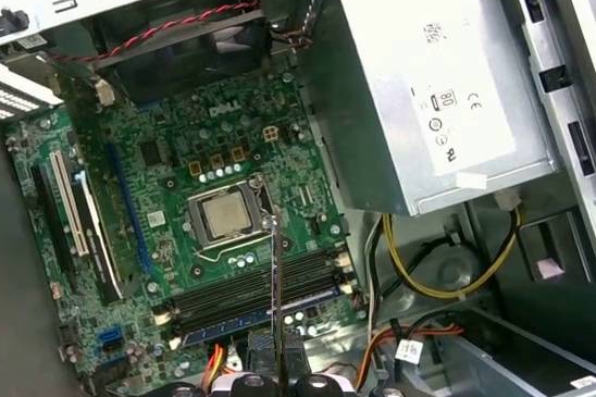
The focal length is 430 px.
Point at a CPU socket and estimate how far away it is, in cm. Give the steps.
Location: (226, 215)
Edges: (192, 227), (269, 201)
Apparent size = √((269 − 192)² + (227 − 201)²) = 81 px
Actual size ≈ 6.6 cm
Depth = focal length × actual size / apparent size = 430 × 6.6 / 81 = 35.0 cm
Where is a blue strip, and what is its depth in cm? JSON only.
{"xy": [133, 211], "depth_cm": 34.7}
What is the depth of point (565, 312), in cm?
25.7
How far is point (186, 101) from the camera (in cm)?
35.7
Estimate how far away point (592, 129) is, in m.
0.205
